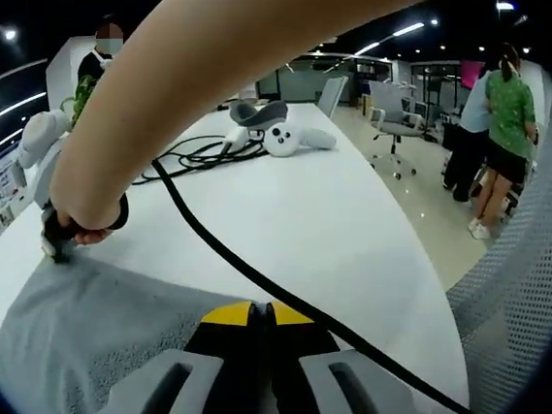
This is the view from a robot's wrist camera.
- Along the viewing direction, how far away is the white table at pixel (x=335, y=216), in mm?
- About 203 mm from the camera.
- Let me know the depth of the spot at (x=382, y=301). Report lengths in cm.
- Looks like 12 cm.
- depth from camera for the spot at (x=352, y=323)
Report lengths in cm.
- Its depth is about 11 cm.
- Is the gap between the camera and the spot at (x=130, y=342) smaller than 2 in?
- no
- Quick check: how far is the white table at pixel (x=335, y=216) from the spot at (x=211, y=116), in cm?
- The distance is about 112 cm.
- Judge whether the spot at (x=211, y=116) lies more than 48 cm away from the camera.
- yes
